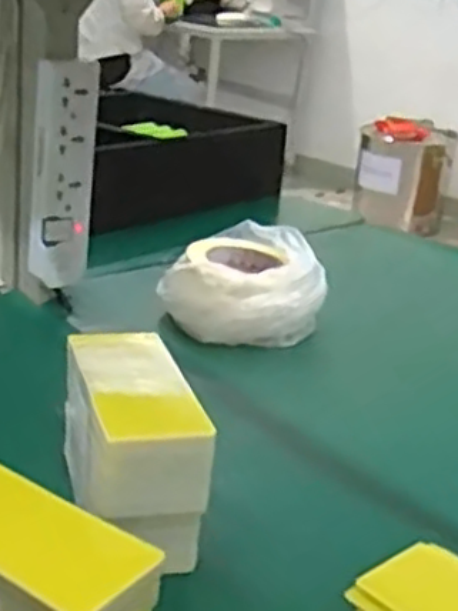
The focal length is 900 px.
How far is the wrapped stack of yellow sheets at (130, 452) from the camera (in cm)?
61.0
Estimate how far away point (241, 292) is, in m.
0.928
